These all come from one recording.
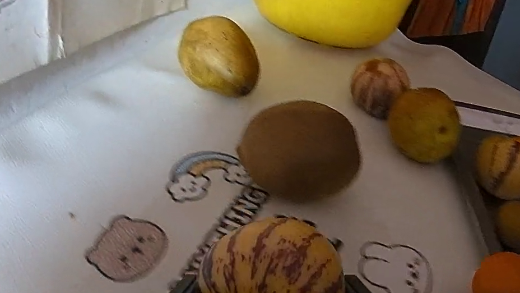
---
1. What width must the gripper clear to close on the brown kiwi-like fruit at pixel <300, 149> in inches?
Approximately 2.4in
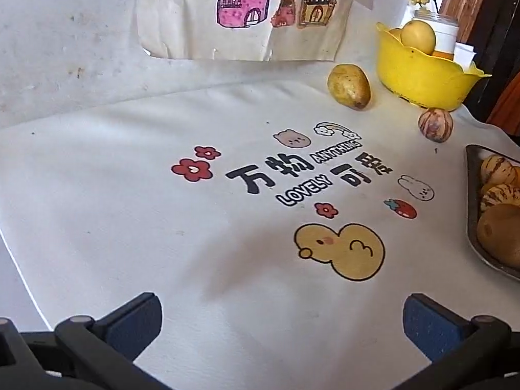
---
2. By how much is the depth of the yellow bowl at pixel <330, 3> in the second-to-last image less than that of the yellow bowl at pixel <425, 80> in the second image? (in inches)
7.0in
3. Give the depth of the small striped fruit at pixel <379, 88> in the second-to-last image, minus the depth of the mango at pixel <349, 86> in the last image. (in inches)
-6.4in
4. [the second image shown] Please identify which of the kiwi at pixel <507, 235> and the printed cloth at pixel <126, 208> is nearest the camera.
The printed cloth
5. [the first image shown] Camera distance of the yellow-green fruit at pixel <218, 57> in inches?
Approximately 10.8in
